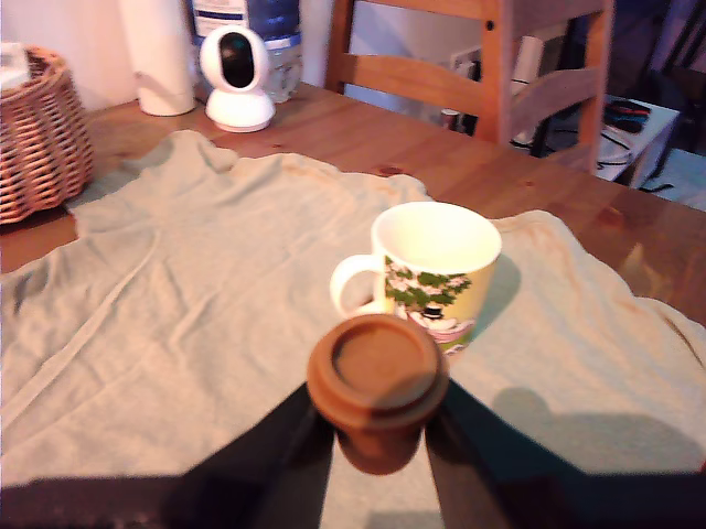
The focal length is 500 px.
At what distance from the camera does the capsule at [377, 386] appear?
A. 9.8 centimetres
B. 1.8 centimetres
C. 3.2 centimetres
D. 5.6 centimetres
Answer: A
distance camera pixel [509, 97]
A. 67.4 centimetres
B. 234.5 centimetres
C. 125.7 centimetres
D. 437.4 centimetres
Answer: A
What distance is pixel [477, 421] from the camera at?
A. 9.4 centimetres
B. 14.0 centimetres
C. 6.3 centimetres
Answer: A
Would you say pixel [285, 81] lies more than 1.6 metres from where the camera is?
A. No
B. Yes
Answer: A
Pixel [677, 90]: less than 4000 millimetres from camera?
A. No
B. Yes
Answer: B
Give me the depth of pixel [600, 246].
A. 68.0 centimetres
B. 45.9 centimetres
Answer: B
